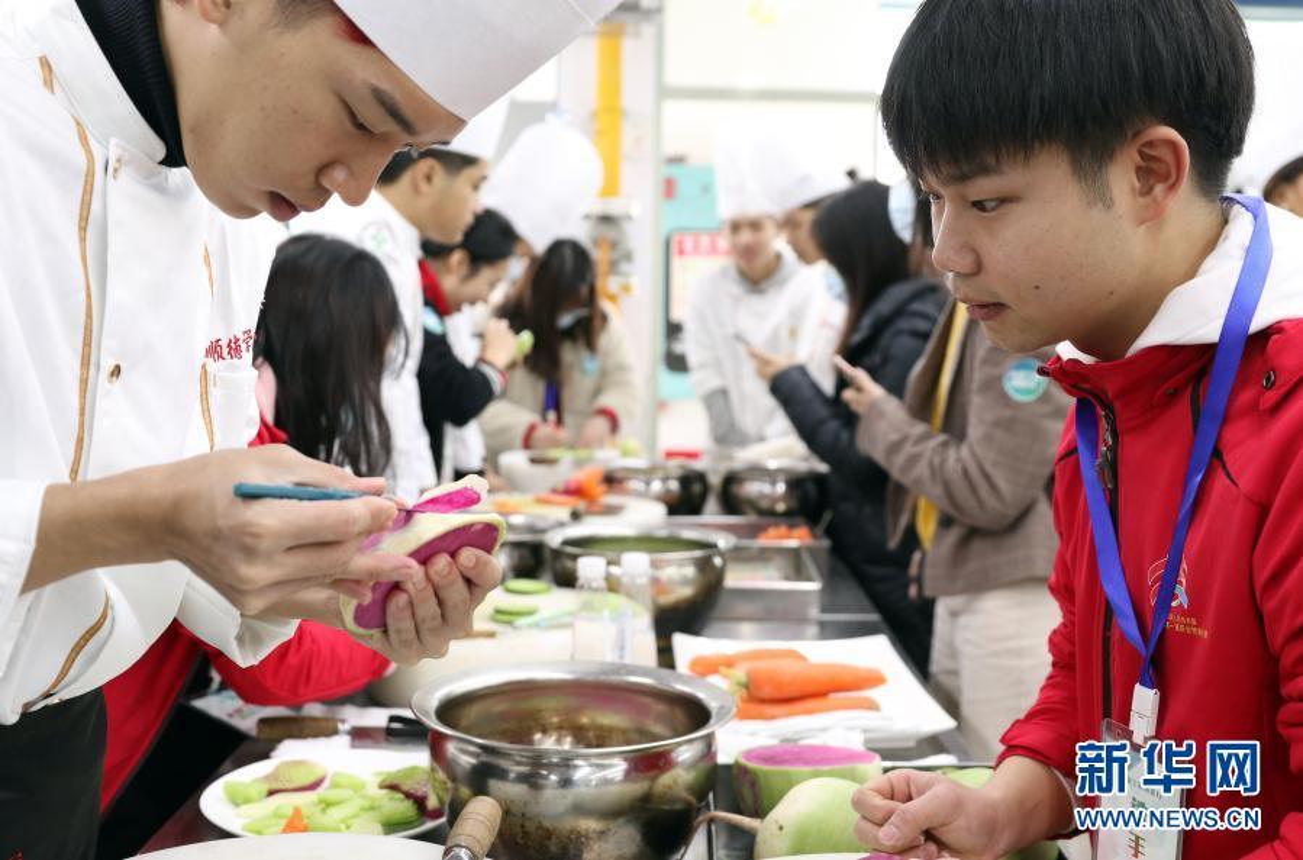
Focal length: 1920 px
the green radish at (x=803, y=821) to the white plate at (x=876, y=727) straight line: 0.4 metres
viewer distance to the green radish at (x=803, y=821): 1.5 metres
real distance the stainless steel bowl at (x=668, y=563) to the watermelon radish at (x=428, y=541): 0.7 metres
camera distance the stainless steel bowl at (x=668, y=563) minus the watermelon radish at (x=428, y=541): 0.7 metres
depth to the white plate at (x=876, y=727): 1.8 metres
the blue lanyard at (x=1199, y=451) camera distance: 1.4 metres
the point at (x=896, y=331) depth from viewpoint: 2.8 metres
